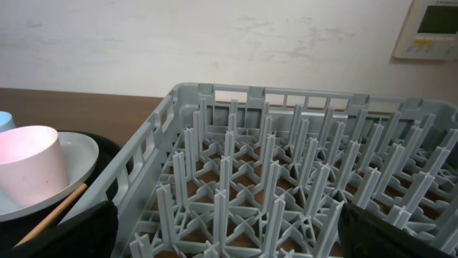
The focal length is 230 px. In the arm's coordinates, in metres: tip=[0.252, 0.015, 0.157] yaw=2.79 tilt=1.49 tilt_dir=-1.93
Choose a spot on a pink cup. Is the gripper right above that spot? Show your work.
Pink cup: at (26, 172)
Where the gripper would land: below the picture
Gap right in the picture ~ -0.230 m
Gap up in the picture ~ 0.140 m
Picture right, in the arm's axes = (cos(yaw), sin(yaw)) = (cos(2.79), sin(2.79)) = (-0.939, 0.344)
Picture up, in the arm's axes = (-sin(yaw), cos(yaw)) = (-0.344, -0.939)
Move = gap right * picture right + gap up * picture up = -0.230 * (-0.939, 0.344) + 0.140 * (-0.344, -0.939) = (0.168, -0.211) m
Goal = tip + move = (0.252, 0.015) + (0.168, -0.211) = (0.420, -0.196) m
Length of the move = sqrt(0.168**2 + (-0.211)**2) = 0.270 m
Lined up (within 0.02 m)? 0.270 >= 0.02, so no
